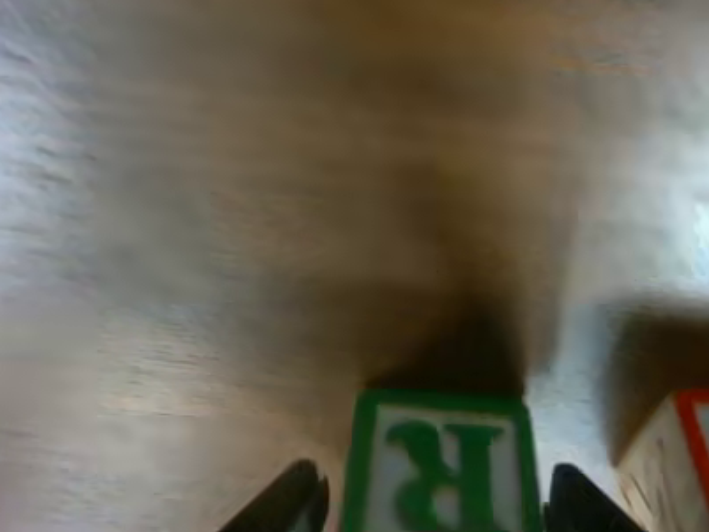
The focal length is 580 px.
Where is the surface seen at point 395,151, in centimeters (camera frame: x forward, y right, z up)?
(6.6, 0.5, 1.3)

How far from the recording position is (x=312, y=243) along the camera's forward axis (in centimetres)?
7.7

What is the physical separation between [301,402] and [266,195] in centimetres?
4.4

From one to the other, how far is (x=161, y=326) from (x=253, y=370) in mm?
16

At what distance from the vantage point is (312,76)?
6.2cm

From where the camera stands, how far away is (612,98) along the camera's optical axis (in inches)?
2.28

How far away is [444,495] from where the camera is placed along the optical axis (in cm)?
8.0

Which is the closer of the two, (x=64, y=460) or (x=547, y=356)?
(x=547, y=356)

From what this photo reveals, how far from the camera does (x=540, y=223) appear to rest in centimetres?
7.0

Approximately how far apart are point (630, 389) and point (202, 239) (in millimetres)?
71

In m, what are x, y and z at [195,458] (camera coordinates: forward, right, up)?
(0.120, -0.032, -0.039)

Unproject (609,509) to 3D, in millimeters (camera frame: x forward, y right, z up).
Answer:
(70, 33, -32)

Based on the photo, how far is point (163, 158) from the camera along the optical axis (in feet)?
0.235

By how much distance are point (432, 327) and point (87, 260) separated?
4.9 cm

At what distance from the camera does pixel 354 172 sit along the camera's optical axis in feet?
0.226

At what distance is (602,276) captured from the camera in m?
0.074

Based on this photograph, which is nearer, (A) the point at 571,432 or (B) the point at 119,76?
(B) the point at 119,76

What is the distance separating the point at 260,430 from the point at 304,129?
0.065m

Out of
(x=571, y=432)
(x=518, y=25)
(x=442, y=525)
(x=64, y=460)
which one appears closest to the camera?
(x=518, y=25)

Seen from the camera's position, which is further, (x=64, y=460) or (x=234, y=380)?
(x=64, y=460)

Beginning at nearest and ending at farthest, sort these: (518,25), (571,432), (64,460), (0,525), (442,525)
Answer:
(518,25) < (442,525) < (571,432) < (64,460) < (0,525)

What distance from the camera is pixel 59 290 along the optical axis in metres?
0.090
